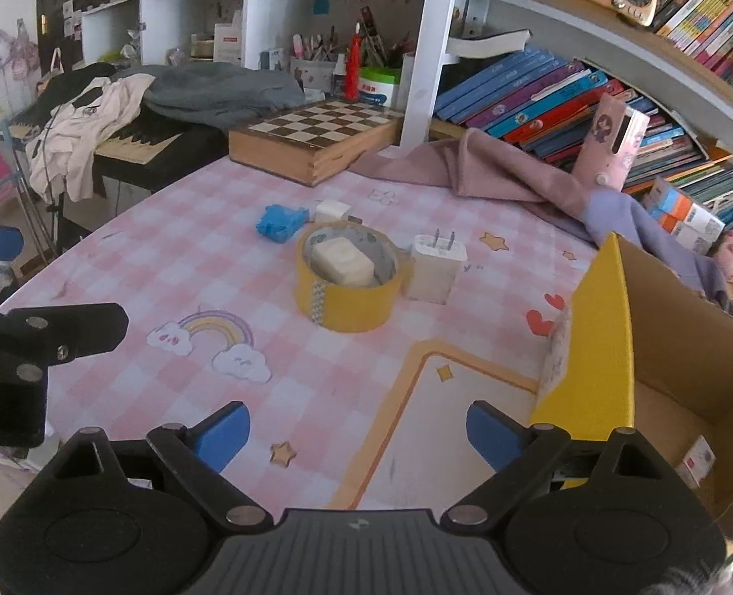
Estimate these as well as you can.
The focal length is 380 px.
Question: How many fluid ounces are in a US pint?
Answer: 16 US fluid ounces

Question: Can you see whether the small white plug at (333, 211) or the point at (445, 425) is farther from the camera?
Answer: the small white plug

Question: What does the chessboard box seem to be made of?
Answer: It seems to be made of wood.

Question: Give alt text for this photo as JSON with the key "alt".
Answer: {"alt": "A robot gripper over a pink checked table with a roll of tape, a charger plug, a chessboard box and books"}

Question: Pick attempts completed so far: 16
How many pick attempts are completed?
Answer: 16 pick attempts have been completed so far.

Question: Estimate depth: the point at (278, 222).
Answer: approximately 35.7 cm

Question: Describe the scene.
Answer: A black gripper with blue pads reaches over a table with a pink checked cover. A roll of yellow tape, a white charger plug and an open box sit on it, with a chessboard box and shelves of books behind. Clothes are draped over a keyboard at the left.

